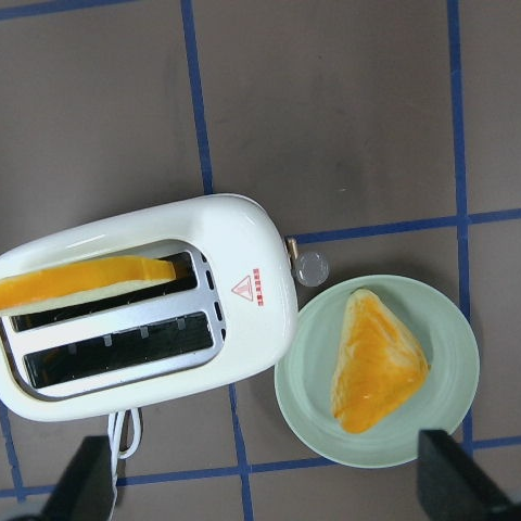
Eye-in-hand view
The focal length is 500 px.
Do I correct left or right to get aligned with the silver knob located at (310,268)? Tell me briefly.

Looks like right.

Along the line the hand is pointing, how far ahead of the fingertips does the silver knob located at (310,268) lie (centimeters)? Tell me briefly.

Looks like 34.1 cm.

